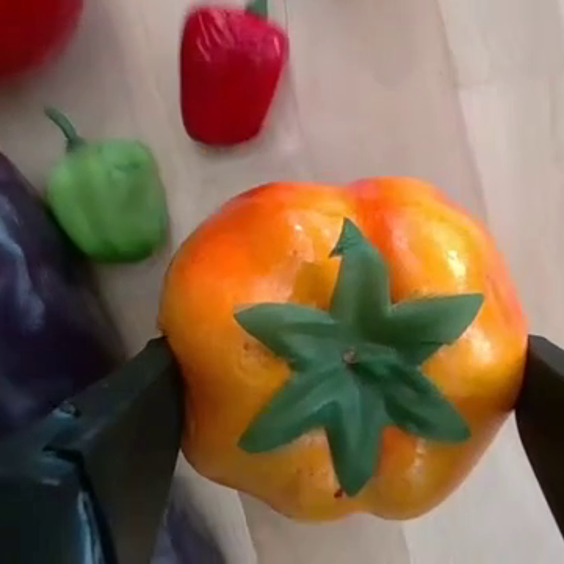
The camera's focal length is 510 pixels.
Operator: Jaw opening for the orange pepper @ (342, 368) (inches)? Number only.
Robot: 2.6
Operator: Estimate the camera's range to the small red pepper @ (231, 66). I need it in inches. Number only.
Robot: 5.1
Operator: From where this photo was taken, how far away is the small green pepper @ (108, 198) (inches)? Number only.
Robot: 5.2
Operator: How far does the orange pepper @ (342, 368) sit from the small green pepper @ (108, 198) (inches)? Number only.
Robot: 3.2
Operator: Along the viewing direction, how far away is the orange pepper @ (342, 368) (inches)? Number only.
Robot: 3.6
